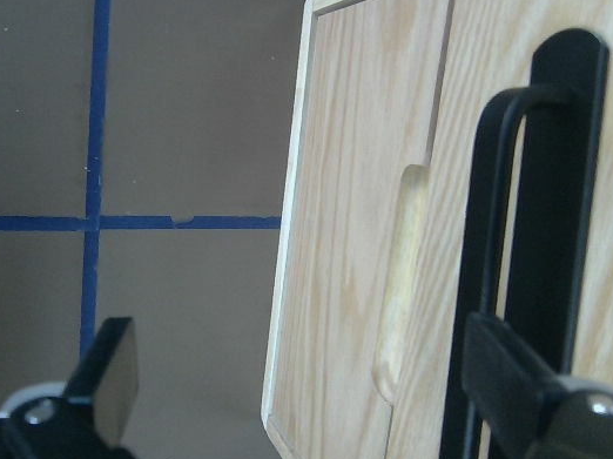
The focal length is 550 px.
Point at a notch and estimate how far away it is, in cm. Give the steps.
Position in the image: (403, 271)
Edge pixels: (382, 395), (418, 166)
Apparent size = sqrt((418 - 382)^2 + (395 - 166)^2) = 232 px
True size: about 12.2 cm
Depth = focal length * true size / apparent size = 550 * 12.2 / 232 = 28.9 cm
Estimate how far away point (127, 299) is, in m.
0.395
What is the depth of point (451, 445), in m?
0.192
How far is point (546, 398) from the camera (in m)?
0.108
